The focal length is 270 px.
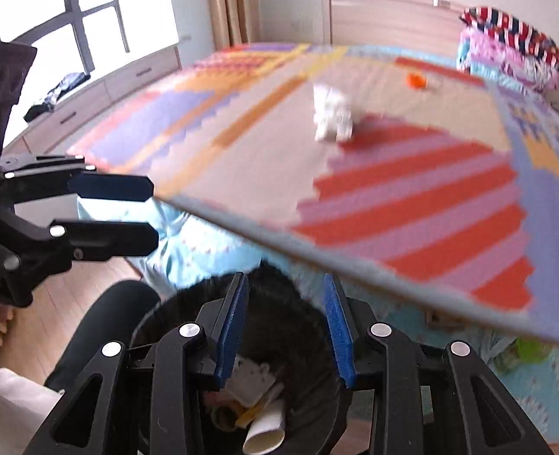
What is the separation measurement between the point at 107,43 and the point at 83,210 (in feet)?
5.796

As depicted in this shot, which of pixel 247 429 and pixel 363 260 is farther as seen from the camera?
pixel 247 429

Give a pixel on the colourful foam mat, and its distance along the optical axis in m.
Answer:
(421, 203), 0.173 m

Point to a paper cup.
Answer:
(265, 437)

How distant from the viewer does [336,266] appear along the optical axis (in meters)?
0.150

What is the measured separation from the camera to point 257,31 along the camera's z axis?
1.738 meters

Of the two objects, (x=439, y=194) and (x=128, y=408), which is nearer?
(x=128, y=408)

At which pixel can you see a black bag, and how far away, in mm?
[183, 311], 276 mm

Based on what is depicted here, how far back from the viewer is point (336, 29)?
158.9 centimetres

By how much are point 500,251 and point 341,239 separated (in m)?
0.117

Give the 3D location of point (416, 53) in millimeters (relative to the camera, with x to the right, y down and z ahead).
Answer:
(939, -1191, 1363)

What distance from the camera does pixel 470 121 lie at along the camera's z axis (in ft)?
0.791

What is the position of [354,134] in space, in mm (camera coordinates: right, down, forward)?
(72, -89, 238)

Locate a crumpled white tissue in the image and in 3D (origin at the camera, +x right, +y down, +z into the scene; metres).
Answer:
(332, 117), at (0.048, -0.101, 0.226)

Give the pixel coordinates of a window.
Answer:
[53,0]

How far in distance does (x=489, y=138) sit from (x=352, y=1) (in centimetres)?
192.2

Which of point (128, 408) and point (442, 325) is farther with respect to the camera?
point (442, 325)

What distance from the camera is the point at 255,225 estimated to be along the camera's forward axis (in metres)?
0.177

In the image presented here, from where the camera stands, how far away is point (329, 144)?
0.231 meters

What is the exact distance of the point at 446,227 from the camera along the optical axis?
158 millimetres

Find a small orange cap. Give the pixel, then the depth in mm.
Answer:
(416, 81), 298 mm

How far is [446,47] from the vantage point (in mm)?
1246

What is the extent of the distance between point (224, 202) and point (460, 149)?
8.92 inches
